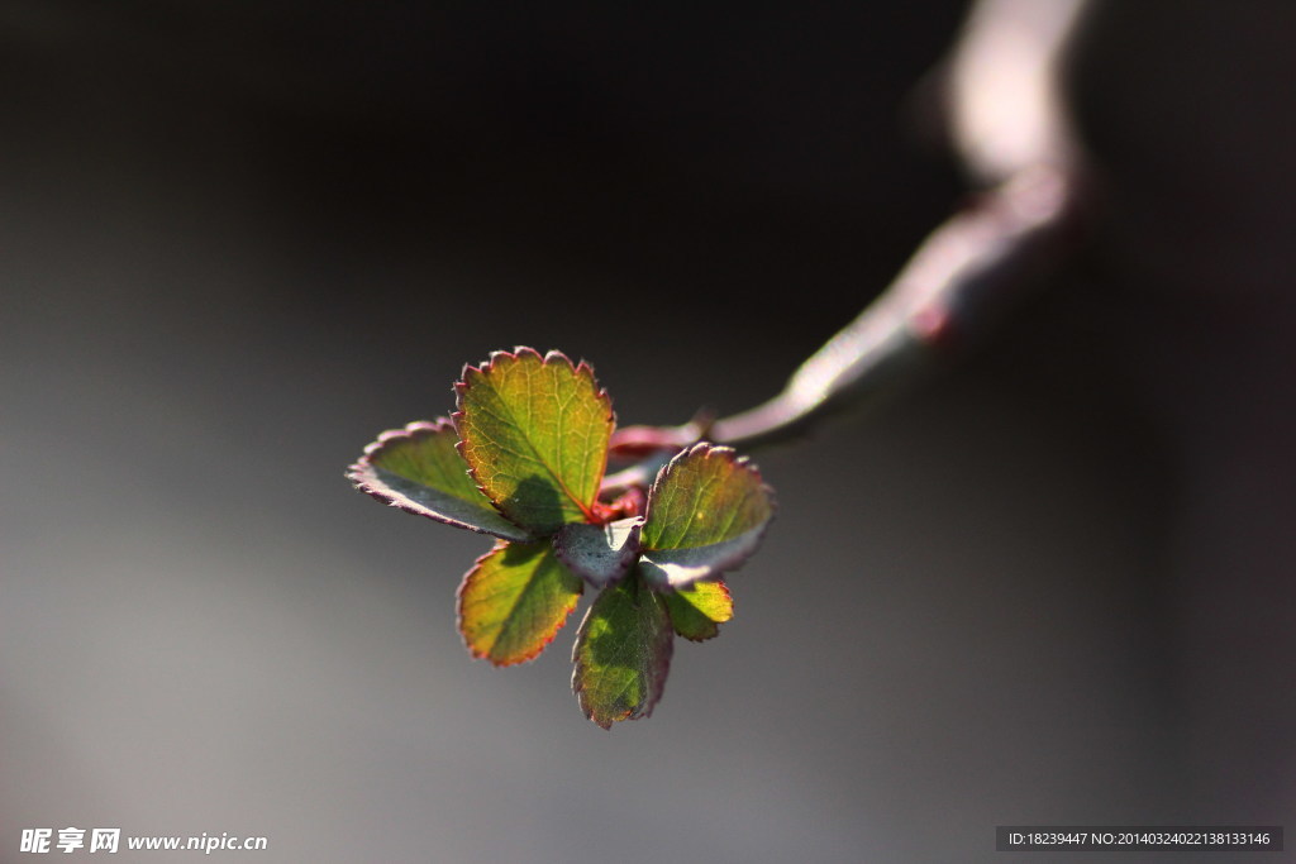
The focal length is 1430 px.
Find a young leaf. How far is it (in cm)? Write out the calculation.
Pixel: (429, 480)
Edges: (370, 444), (530, 538)
Span in the image = √((530 − 370)² + (538 − 444)²) = 186 px
Actual span ≈ 1.3 cm
Depth = focal length × actual span ÷ span in the image = 1430 × 1.3 ÷ 186 = 10.0 cm
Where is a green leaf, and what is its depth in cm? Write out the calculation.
Pixel: (535, 437)
Edges: (506, 353), (563, 524)
Span in the image = √((563 − 506)² + (524 − 353)²) = 180 px
Actual span ≈ 1.2 cm
Depth = focal length × actual span ÷ span in the image = 1430 × 1.2 ÷ 180 = 9.5 cm
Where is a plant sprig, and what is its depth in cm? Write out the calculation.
Pixel: (573, 526)
Edges: (422, 421), (716, 631)
Span in the image = √((716 − 422)² + (631 − 421)²) = 361 px
Actual span ≈ 2.4 cm
Depth = focal length × actual span ÷ span in the image = 1430 × 2.4 ÷ 361 = 9.5 cm
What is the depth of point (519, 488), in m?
0.09
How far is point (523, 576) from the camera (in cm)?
9.5
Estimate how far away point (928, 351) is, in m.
0.13
